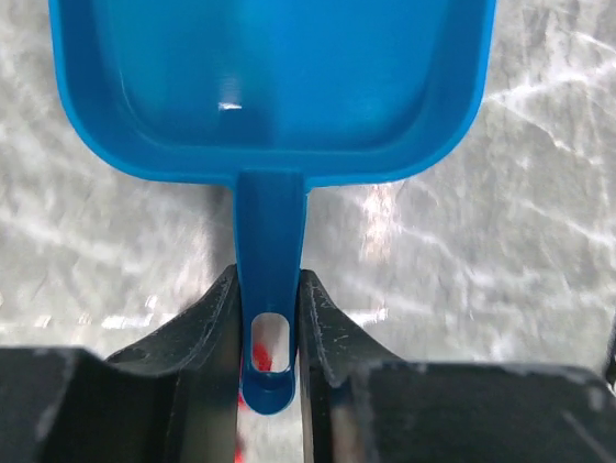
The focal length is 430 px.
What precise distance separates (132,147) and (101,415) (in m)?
0.105

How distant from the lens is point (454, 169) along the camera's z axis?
16.1 centimetres

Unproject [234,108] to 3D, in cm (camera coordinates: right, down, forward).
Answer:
(-2.4, -4.0, 14.0)

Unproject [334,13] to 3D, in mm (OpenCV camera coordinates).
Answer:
(8, -69, 135)

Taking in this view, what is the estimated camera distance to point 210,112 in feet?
0.458

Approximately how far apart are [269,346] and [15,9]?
0.468 feet

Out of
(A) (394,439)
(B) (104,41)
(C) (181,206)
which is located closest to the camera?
(A) (394,439)

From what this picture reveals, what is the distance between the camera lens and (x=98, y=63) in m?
0.131

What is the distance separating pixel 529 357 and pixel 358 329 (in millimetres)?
131

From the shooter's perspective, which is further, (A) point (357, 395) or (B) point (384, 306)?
(B) point (384, 306)

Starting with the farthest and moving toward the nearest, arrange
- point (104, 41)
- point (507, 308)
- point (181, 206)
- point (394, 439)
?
point (507, 308)
point (181, 206)
point (104, 41)
point (394, 439)

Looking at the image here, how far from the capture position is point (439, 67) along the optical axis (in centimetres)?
13.8

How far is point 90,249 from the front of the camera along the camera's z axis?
15.8 cm

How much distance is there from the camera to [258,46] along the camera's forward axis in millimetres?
136

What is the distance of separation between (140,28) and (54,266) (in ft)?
0.304

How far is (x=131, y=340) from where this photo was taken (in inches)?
6.71

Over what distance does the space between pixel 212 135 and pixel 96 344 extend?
98 mm

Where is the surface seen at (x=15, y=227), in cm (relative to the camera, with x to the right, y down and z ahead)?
(-10.8, -0.2, 15.3)

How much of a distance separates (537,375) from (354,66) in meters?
0.122

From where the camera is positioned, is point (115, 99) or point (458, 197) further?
point (458, 197)

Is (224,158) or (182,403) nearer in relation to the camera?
(182,403)

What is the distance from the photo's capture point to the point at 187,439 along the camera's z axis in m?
0.072

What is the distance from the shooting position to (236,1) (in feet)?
0.434
